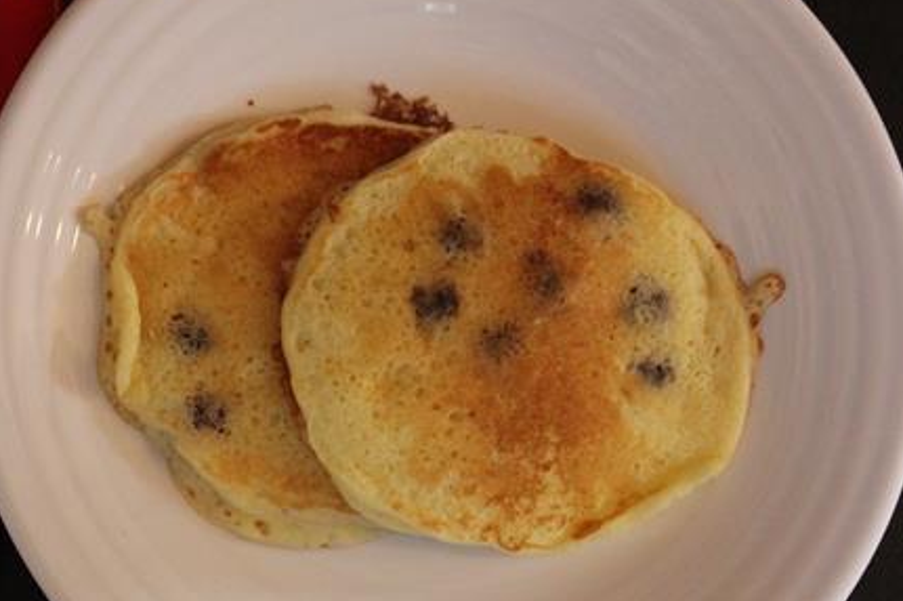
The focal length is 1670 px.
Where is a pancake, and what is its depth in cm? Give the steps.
Location: (515, 345)
Opposite edges: (284, 324), (750, 362)
Size in pixels = √((750 - 284)² + (362 - 324)²) = 468 px
Physical size ≈ 10.7 cm
Distance = focal length × physical size / size in pixels = 1670 × 10.7 / 468 = 38.2 cm
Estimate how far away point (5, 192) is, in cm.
38.5
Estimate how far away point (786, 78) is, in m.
0.398
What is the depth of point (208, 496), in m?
0.396
